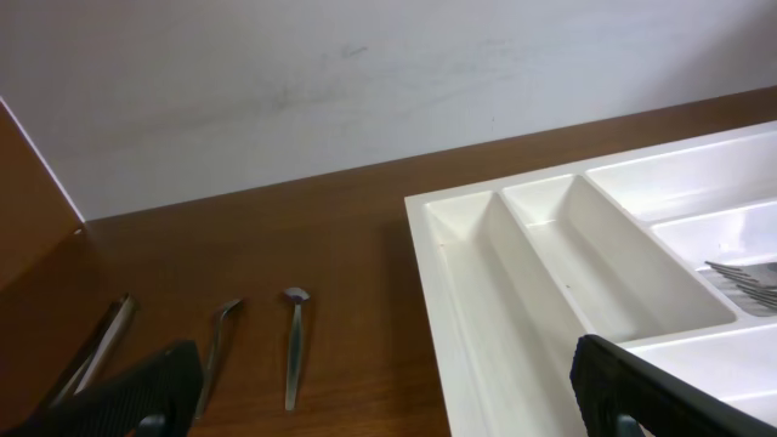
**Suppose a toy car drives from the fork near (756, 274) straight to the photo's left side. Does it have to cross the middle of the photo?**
Yes.

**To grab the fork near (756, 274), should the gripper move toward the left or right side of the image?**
Right.

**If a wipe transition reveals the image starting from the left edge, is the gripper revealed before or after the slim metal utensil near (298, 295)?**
After.

